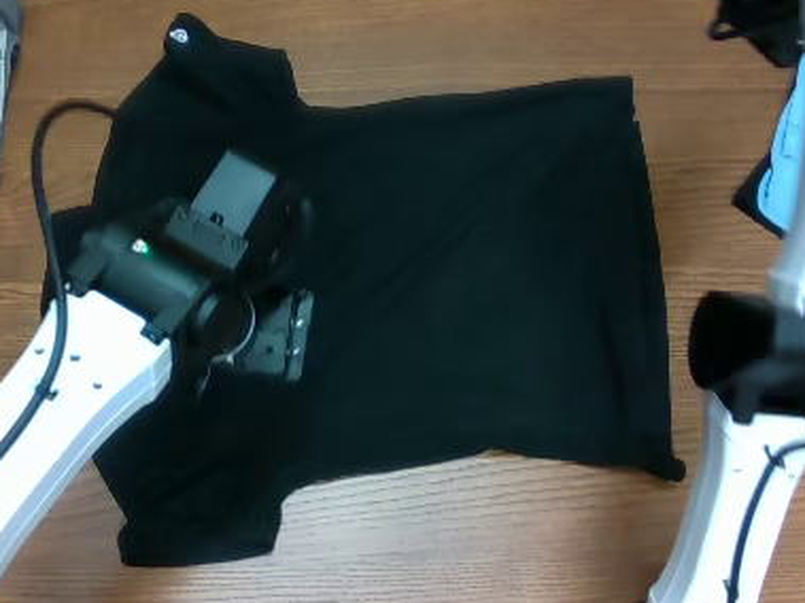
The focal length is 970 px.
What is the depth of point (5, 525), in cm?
43.1
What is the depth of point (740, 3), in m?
0.672
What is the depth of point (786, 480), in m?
0.619
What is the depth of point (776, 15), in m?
0.676
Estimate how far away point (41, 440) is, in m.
0.448
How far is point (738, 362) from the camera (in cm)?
56.2
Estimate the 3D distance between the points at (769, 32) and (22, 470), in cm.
57.9
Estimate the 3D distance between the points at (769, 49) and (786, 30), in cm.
2.0
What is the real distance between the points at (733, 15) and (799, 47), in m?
0.060
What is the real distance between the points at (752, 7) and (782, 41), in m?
0.034
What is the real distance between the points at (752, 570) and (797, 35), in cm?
37.0
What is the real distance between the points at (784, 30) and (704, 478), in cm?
31.7
